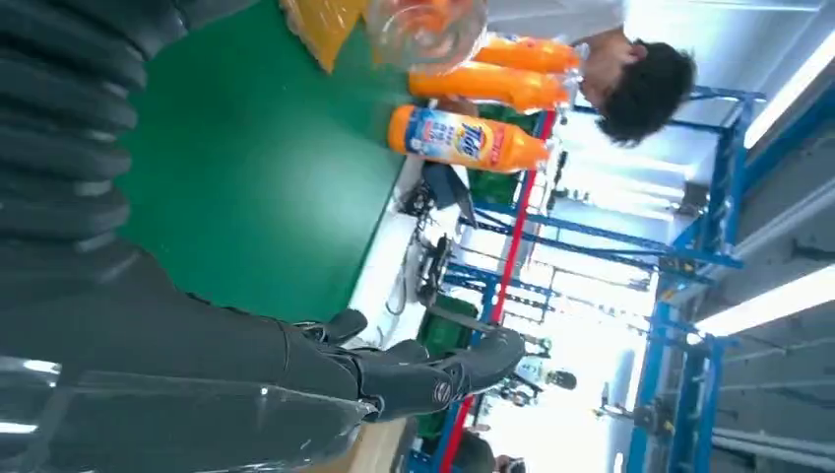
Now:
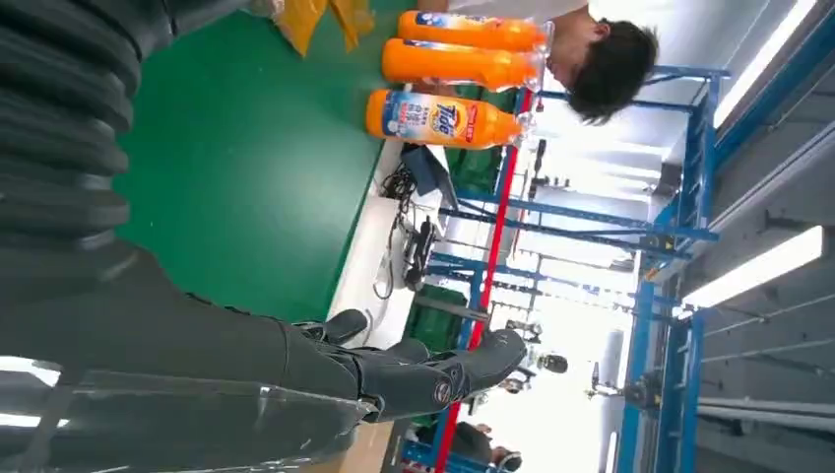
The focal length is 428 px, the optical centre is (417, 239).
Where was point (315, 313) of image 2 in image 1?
hidden
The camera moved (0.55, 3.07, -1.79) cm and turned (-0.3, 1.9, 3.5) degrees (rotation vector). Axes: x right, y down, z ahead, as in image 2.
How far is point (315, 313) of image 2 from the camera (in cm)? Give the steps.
In image 1: hidden, so can't triangulate
Depth ≈ 72.9 cm
